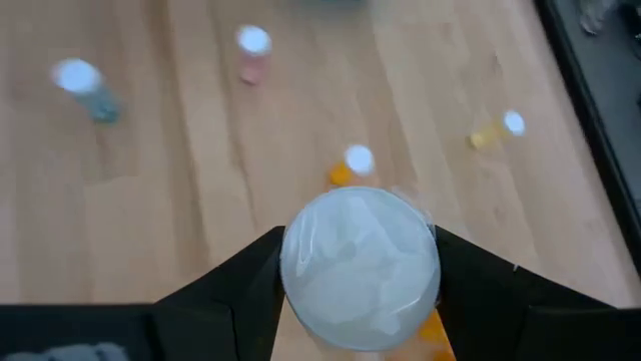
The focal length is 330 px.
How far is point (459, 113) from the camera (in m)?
0.425
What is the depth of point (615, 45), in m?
0.553
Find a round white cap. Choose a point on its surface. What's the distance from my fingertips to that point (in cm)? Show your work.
Where the fingertips would meet: pixel (353, 237), depth: about 10.9 cm
Round white cap: pixel (76, 76), depth: about 23.7 cm
Ahead = object depth - fingertip depth = 23.7 - 10.9 = 12.8 cm
Right of the fingertips: about -19.3 cm
Down from the fingertips: about -9.7 cm
Distance = sqrt(ahead^2 + right^2 + down^2) = sqrt(12.8^2 + (-19.3)^2 + (-9.7)^2) = 25.1 cm
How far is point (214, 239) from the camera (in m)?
0.298
